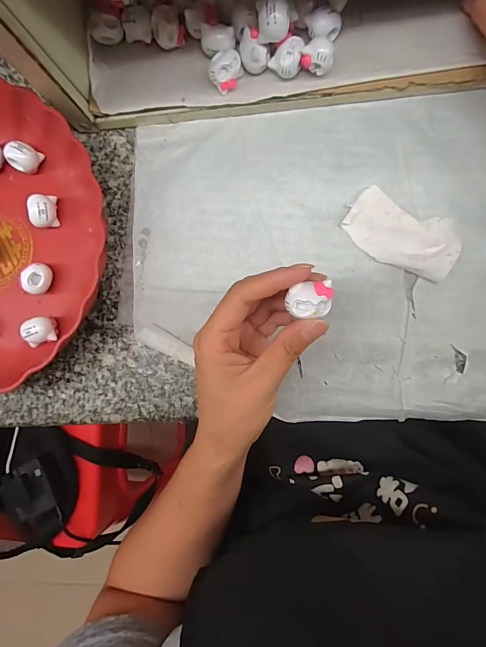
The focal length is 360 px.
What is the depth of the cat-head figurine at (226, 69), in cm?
26.5
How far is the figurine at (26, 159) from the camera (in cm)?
29.6
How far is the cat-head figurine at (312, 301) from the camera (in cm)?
19.7
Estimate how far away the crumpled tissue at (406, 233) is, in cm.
26.4
